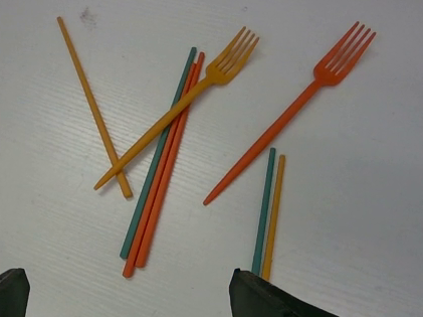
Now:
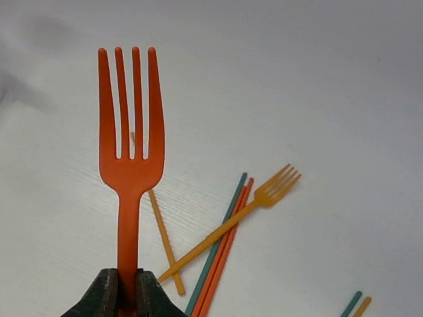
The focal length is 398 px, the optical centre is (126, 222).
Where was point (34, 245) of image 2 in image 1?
out of view
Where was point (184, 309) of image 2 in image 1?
[131, 214]
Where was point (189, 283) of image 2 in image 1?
[136, 183]
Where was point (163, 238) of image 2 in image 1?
[102, 135]
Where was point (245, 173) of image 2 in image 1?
[194, 48]
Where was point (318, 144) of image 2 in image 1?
[278, 2]
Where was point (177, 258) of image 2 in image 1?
[120, 155]
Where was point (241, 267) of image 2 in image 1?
[195, 157]
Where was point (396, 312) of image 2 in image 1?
[378, 187]
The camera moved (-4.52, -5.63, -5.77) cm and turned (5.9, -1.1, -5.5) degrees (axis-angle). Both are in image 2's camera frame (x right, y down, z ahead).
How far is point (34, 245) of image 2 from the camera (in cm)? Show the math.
In image 1: out of view, so can't triangulate
Estimated depth ≈ 43.7 cm
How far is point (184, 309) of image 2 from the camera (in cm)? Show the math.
In image 1: (131, 214)
Lens distortion: small
Without the rotation = (131, 214) rotated by (-5.9, 1.1, 5.5) degrees = (137, 256)
Shift in y = 256 − 309 = -53 px
Pixels from centre = 256 − 222 = 34 px
Depth = (focal length × move down − pixels from centre × move ahead) / shift = (398 × (-5.63) − 34 × (-5.77)) / (-53) = (-2240.74 − (-196.18)) / (-53) = -2044.56 / (-53) = 38.6 cm
